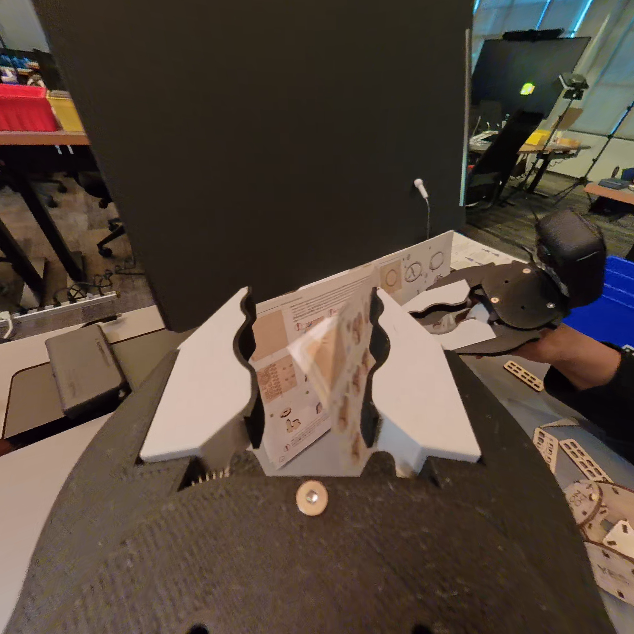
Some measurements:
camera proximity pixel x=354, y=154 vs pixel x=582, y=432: pixel x=354, y=154
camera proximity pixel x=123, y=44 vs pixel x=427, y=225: pixel x=123, y=44
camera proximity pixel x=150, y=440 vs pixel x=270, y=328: pixel x=150, y=440
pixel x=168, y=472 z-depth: 5.8 cm
